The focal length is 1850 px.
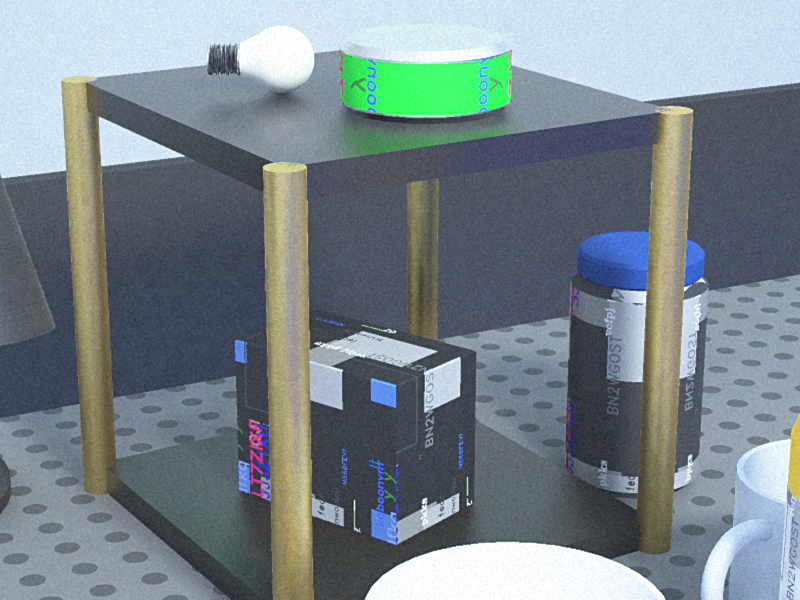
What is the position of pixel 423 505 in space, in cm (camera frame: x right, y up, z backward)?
(1.2, -10.7, -96.5)

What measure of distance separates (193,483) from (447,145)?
28.6cm

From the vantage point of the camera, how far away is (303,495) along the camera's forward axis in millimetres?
844

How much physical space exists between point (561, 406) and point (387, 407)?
0.274 meters

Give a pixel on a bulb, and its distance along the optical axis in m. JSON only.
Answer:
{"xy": [266, 59], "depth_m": 0.934}

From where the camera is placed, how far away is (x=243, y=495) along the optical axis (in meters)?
1.014

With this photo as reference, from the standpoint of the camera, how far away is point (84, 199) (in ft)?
3.276

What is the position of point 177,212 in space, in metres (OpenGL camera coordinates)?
(-0.164, 0.064, -1.361)

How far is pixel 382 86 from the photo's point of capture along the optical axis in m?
0.881

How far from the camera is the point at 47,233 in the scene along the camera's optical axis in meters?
1.317

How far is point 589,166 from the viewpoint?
1.528 meters

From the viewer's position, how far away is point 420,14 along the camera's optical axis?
3795 mm

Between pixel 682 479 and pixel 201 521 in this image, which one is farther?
pixel 682 479

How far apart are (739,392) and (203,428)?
350mm

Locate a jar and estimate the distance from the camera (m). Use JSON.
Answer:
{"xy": [619, 362], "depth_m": 1.019}

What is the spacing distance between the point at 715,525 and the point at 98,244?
0.372 meters

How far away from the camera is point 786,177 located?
1.633 metres
